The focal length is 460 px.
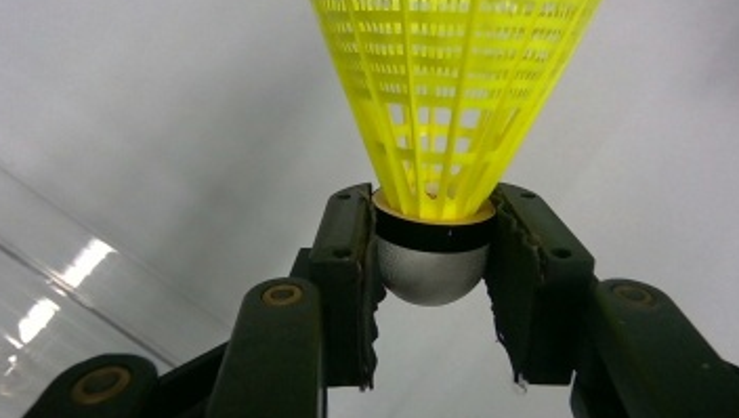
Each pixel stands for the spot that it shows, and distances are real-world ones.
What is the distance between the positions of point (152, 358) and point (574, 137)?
24.6 cm

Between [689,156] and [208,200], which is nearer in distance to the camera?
[208,200]

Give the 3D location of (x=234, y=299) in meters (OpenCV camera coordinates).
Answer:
(-0.067, 0.045, 0.230)

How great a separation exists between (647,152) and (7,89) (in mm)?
330

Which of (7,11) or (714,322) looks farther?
(714,322)

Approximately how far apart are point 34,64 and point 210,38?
83 mm

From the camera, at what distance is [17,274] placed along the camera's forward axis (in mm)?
222

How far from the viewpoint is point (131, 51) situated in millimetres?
227

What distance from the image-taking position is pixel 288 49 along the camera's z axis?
233 millimetres

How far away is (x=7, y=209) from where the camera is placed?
0.729ft

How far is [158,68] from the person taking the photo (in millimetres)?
228

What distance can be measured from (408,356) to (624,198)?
147 mm

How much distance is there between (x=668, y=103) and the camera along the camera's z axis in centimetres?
24.9

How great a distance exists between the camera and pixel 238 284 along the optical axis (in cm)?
23.0

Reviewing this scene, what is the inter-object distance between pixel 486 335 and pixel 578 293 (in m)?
0.18

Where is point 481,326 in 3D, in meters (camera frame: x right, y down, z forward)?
(0.060, 0.062, 0.239)

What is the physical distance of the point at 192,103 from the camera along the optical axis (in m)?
0.23

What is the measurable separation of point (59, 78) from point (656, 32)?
1.033ft

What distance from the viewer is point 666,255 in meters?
0.25

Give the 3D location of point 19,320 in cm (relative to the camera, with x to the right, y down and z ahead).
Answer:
(-16.6, 5.3, 22.2)
